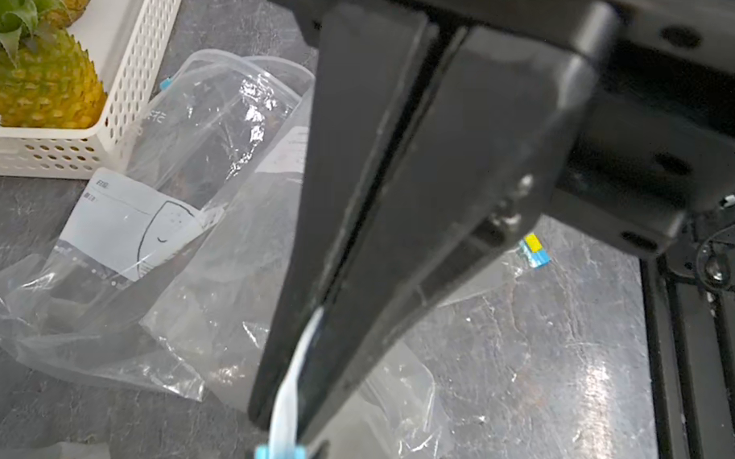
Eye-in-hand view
Which of pixel (x=344, y=327) and pixel (x=196, y=455) is the camera farther from? Tell me briefly.
Pixel (x=196, y=455) lies farther out.
Need to know the nearer one: pixel (x=146, y=227) or the white zip strip at (x=305, y=345). Tell me briefly.
The white zip strip at (x=305, y=345) sits closer.
is the camera less than 26 inches away from pixel (x=29, y=237)
(yes/no)
yes
What depth does the camera see pixel (x=449, y=12) at (inches)? Tell me briefly.
Its depth is about 3.7 inches.
Is pixel (x=158, y=150) nearer the camera than pixel (x=716, y=26), or is it the reverse? Tell me briefly.
Pixel (x=716, y=26) is closer to the camera.
Distance between pixel (x=344, y=327) and the white zip strip at (x=305, y=345) please
In inches, please. Tell me briefly.
~0.3 inches
